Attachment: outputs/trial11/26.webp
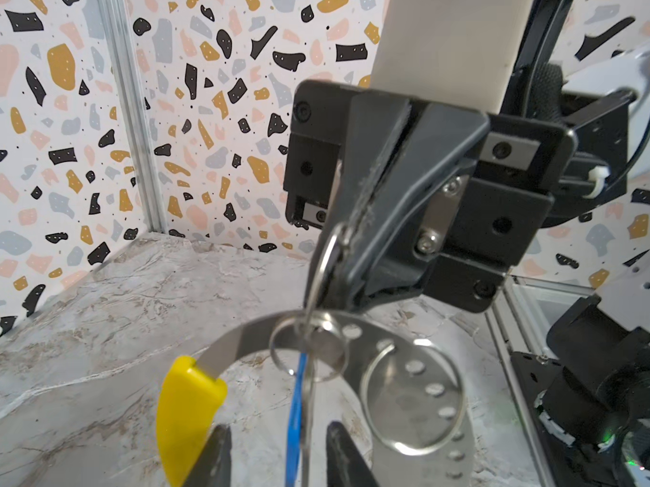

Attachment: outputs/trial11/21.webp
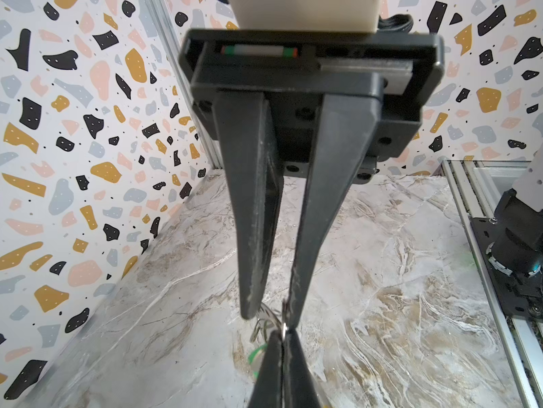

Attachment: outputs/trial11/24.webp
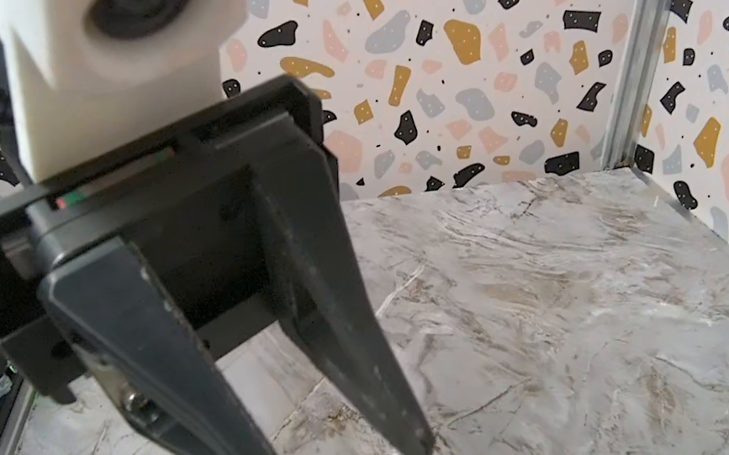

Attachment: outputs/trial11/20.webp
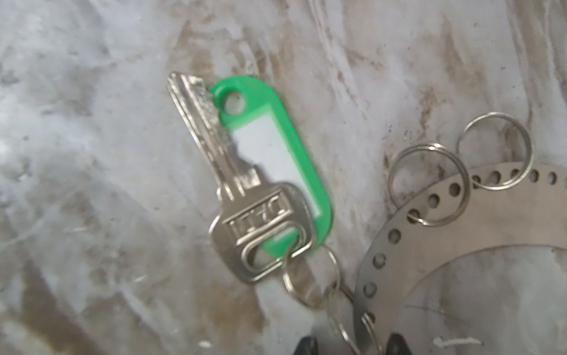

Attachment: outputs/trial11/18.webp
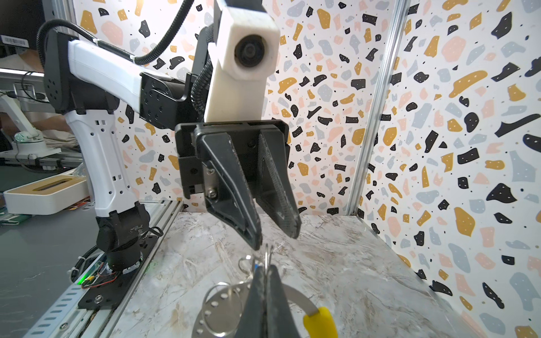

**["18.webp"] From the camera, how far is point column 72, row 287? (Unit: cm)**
About 39.8 centimetres

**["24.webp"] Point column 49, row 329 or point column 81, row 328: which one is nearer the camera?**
Point column 81, row 328

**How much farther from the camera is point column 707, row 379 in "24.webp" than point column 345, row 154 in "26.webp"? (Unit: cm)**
37.3 centimetres

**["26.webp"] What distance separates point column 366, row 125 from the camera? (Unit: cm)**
About 10.8 centimetres

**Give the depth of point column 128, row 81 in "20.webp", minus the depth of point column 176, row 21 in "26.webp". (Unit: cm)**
-49.0 centimetres

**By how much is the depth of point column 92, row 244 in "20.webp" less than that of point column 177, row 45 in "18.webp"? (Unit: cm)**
53.4 centimetres

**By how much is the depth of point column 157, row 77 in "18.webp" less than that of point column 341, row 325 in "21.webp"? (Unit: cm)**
13.0 centimetres

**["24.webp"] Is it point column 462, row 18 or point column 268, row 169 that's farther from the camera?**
Point column 462, row 18

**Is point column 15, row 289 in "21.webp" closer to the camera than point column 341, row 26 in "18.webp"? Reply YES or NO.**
YES

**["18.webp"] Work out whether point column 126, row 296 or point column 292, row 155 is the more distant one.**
Point column 292, row 155

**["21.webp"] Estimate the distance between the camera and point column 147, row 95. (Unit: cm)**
About 61.5 centimetres

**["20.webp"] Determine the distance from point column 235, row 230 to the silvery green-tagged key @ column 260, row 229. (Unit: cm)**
About 0.6 centimetres

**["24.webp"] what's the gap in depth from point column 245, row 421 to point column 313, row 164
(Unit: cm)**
About 3.3 centimetres

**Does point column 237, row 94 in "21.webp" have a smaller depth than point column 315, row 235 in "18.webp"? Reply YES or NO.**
YES

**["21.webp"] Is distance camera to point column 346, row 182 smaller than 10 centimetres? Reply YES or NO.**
YES

